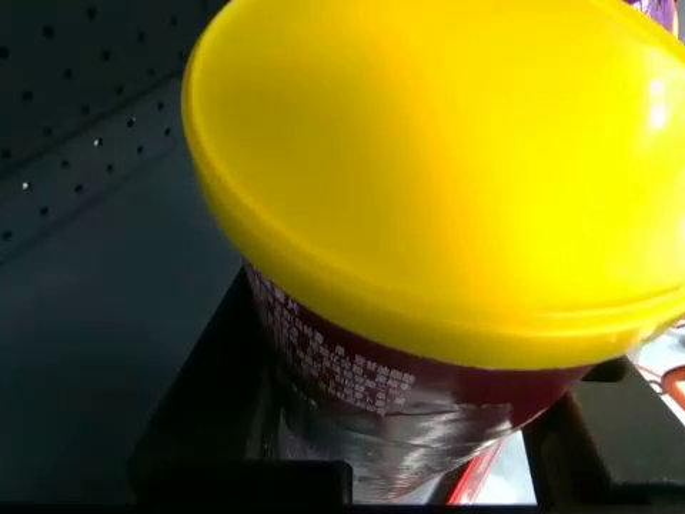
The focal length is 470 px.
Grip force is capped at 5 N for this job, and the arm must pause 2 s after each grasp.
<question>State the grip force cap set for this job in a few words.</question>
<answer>5 N</answer>
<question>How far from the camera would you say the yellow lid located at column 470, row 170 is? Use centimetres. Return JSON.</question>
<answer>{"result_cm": 5.1}</answer>
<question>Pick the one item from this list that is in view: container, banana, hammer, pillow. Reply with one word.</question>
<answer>Container</answer>
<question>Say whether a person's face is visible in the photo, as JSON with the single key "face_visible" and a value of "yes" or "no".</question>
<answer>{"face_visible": "no"}</answer>
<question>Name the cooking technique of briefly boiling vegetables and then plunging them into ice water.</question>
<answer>Blanching</answer>
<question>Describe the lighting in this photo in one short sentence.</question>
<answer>Bright light hits the right side while the left side is in deep shadow.</answer>
